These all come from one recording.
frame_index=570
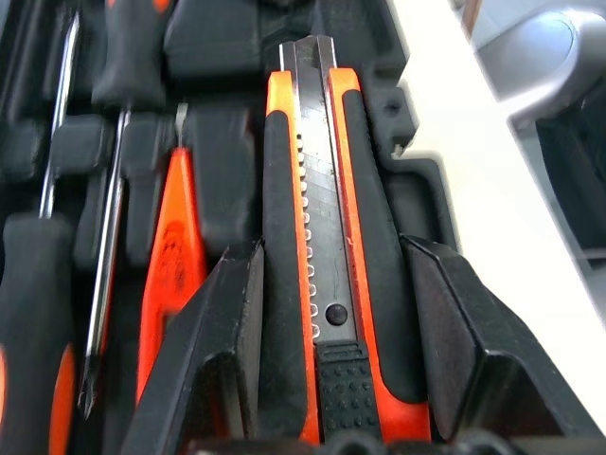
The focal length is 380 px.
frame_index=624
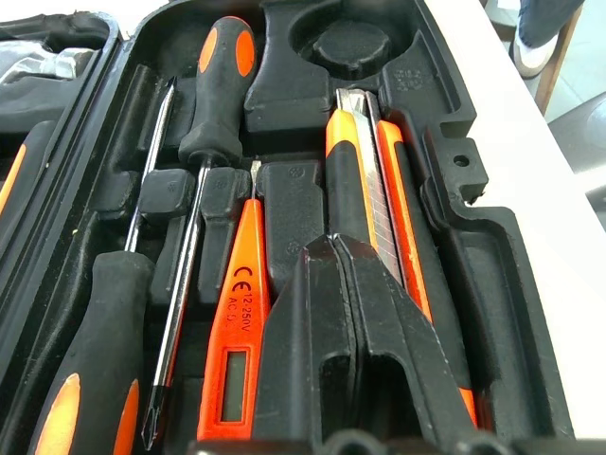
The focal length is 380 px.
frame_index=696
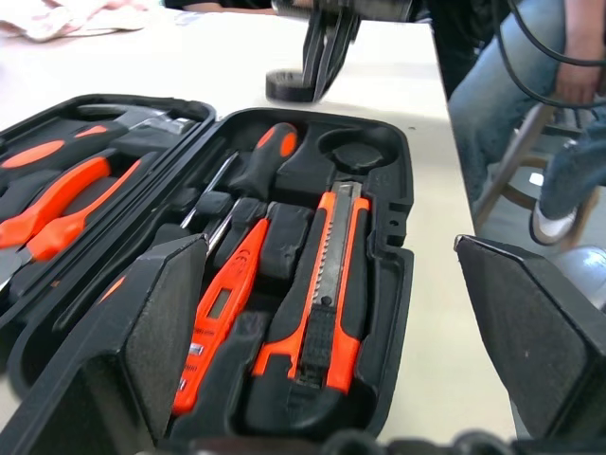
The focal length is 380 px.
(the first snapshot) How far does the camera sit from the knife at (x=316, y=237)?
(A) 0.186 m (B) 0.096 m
B
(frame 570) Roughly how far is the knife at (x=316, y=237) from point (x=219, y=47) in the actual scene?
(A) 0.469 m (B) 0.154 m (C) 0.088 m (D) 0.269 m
C
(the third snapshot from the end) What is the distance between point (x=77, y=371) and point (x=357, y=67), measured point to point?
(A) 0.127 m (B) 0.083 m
A
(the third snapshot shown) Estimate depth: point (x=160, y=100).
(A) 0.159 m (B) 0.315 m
B
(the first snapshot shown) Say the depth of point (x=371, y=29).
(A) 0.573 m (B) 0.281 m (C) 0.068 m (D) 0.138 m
D
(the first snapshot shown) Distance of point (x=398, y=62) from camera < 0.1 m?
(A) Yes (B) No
B
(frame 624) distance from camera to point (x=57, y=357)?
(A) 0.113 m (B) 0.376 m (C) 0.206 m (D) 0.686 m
A
